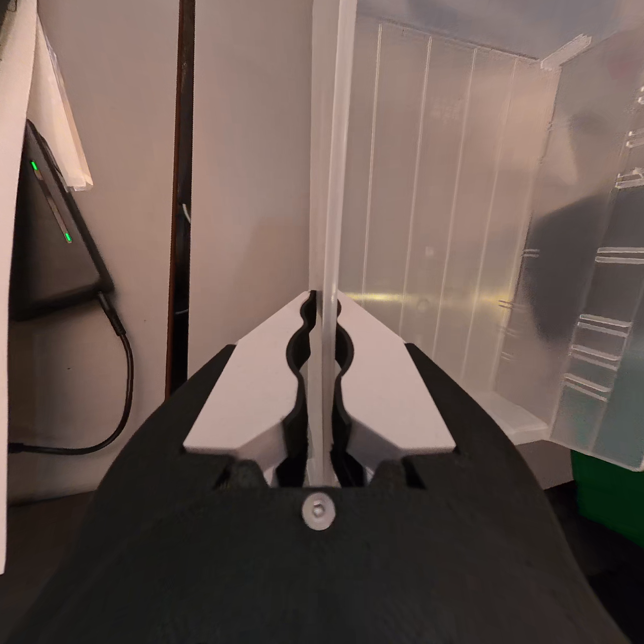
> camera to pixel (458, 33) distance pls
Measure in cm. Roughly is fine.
The camera is 17 centimeters from pixel (458, 33).
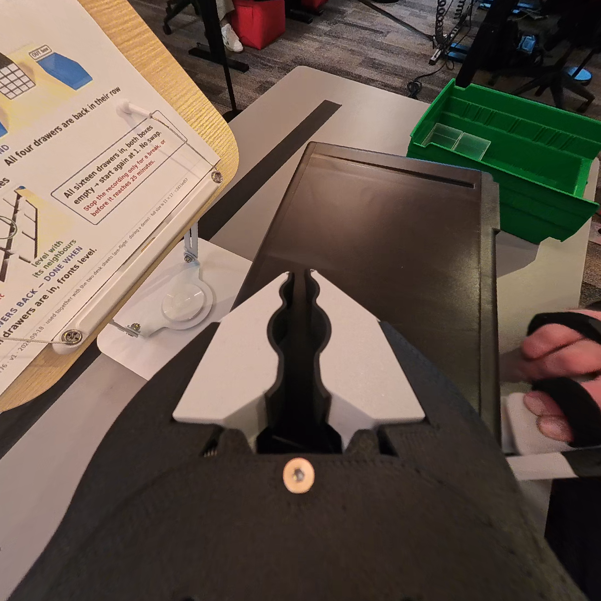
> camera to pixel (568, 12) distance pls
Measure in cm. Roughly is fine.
The camera is 139 centimeters from pixel (568, 12).
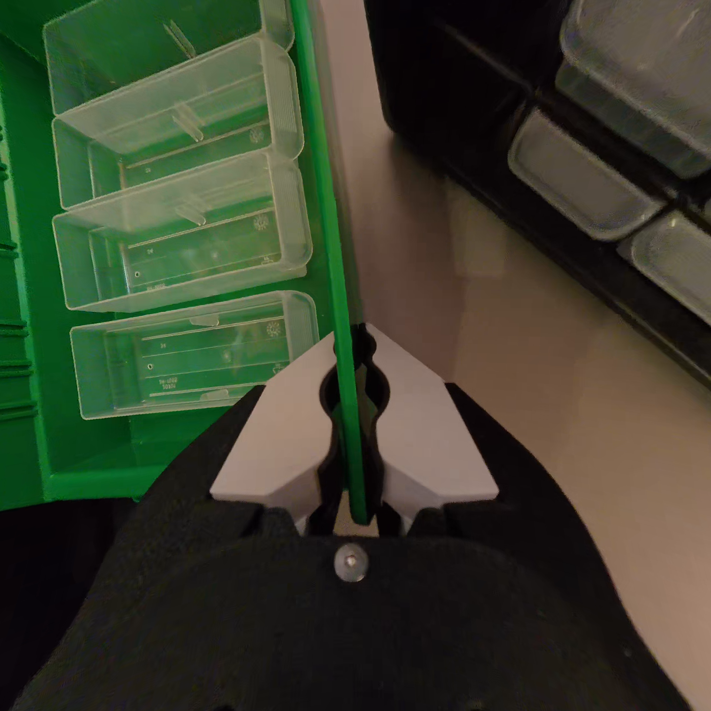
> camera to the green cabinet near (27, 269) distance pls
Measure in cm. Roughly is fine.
The camera is 16 centimeters from the green cabinet near (27, 269).
